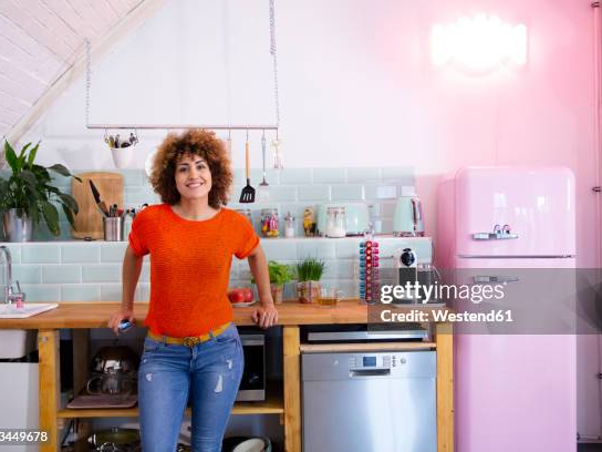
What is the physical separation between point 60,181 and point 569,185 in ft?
8.76

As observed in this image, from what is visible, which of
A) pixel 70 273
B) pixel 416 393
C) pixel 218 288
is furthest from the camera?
pixel 70 273

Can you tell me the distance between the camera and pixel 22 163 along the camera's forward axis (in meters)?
3.01

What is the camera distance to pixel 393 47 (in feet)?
10.8

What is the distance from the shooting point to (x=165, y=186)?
221 cm

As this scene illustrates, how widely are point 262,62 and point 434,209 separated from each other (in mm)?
1288

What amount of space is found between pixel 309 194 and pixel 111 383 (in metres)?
1.43

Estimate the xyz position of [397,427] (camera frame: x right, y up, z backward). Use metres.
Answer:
(0.43, -0.89, -2.54)

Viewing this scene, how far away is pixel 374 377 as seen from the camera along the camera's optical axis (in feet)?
8.33

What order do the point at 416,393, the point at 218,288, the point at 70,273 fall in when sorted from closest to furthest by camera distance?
1. the point at 218,288
2. the point at 416,393
3. the point at 70,273

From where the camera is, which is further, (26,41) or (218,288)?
(26,41)

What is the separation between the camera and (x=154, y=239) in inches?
83.9

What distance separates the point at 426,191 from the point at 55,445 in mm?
2267

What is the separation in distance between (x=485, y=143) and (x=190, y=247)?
1.98 meters

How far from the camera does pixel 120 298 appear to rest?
3.07m

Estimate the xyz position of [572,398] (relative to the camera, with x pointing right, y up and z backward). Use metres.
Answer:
(1.27, -0.81, -2.69)

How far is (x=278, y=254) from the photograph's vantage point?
311 centimetres

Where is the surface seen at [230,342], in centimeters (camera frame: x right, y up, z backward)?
(-26, -43, -215)

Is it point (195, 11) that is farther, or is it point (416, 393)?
point (195, 11)

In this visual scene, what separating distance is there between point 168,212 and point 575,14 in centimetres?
264

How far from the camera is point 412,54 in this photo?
3.30 m

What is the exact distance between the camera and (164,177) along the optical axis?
2.20 m
